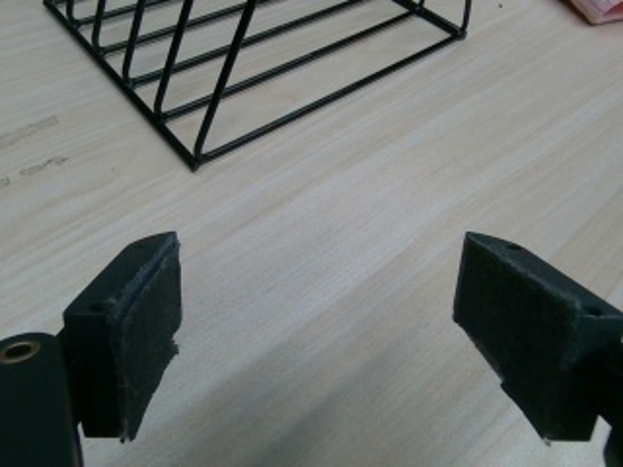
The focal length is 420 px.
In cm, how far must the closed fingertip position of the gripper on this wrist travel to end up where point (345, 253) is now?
5.4

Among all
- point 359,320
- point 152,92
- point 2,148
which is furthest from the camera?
point 152,92

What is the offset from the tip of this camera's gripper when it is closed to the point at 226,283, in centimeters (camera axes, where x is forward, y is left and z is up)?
(3.9, 3.3, -1.1)

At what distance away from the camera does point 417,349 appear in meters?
0.148

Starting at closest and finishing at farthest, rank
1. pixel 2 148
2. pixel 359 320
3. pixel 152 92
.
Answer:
pixel 359 320 → pixel 2 148 → pixel 152 92

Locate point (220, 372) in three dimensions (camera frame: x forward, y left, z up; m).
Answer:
(0.135, 0.029, -0.045)

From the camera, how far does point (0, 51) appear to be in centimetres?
21.1

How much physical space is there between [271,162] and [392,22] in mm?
143

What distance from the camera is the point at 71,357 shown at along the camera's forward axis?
64 mm

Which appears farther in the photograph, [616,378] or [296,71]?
[296,71]

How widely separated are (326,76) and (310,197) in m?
0.085

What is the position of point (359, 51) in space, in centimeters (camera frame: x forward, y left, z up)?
(24.5, -2.7, 10.5)

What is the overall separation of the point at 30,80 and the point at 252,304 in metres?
0.165

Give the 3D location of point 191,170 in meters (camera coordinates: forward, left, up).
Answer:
(0.180, 0.052, 0.027)

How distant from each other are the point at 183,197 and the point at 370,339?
93mm

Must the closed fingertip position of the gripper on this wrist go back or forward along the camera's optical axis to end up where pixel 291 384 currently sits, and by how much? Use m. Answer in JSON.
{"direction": "forward", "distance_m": 0.022}

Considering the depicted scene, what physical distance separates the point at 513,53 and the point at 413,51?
6.3cm

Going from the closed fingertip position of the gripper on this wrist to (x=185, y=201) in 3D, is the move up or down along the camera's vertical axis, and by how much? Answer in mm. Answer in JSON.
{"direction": "up", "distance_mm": 21}

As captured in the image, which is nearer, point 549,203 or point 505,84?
point 549,203

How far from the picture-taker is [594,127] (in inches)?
9.05

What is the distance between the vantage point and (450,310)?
15.8cm

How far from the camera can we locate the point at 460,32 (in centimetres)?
26.4

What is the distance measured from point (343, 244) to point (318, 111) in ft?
0.257

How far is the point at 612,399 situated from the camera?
2.65 inches

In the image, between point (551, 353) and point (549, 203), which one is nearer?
point (551, 353)

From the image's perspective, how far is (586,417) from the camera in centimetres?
7.2

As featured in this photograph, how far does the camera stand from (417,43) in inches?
10.12
